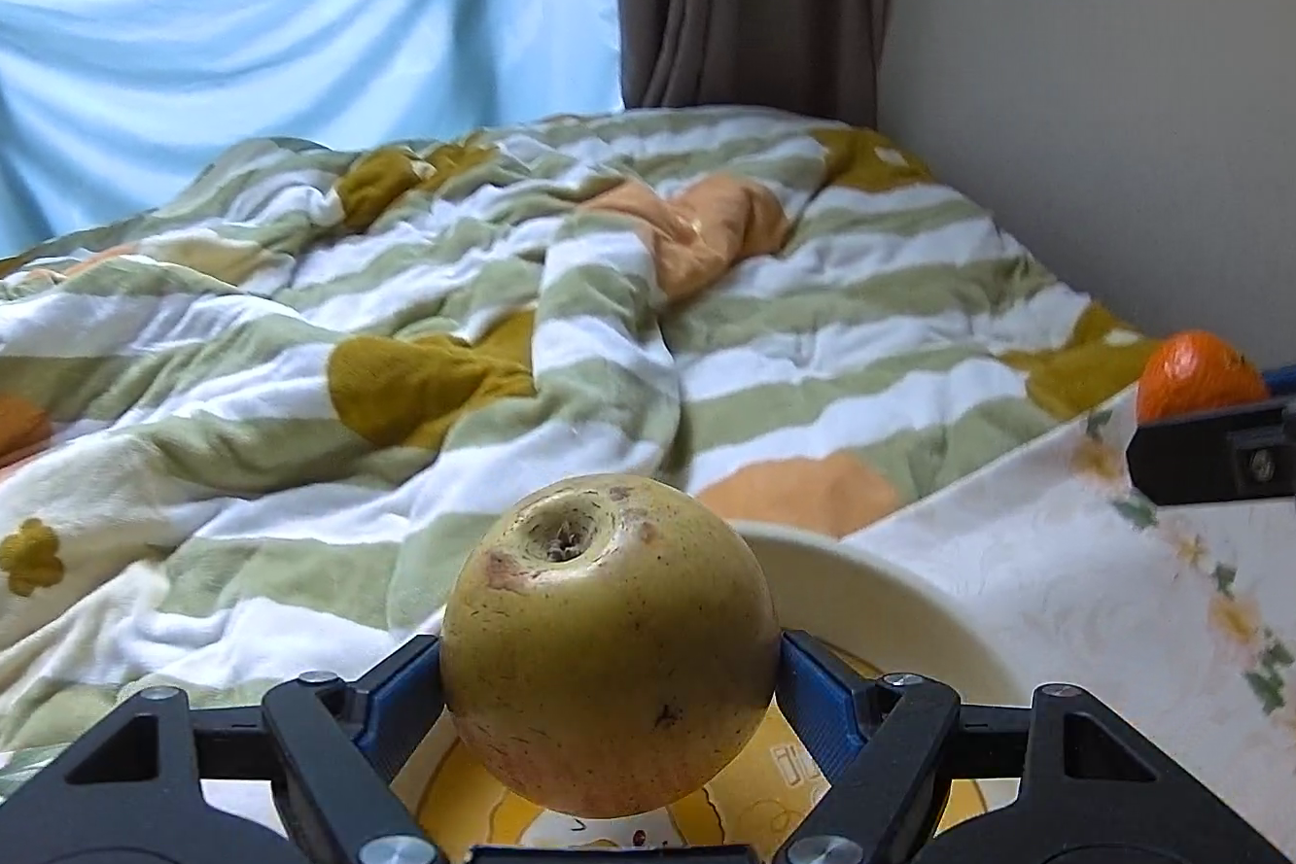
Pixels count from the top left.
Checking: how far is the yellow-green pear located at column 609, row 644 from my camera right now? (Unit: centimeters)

11.3 cm

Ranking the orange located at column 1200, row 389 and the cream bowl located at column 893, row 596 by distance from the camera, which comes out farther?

the cream bowl

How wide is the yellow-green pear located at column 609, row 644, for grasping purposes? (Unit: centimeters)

6.2 cm

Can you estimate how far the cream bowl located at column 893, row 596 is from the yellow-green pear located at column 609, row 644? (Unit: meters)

0.109 m

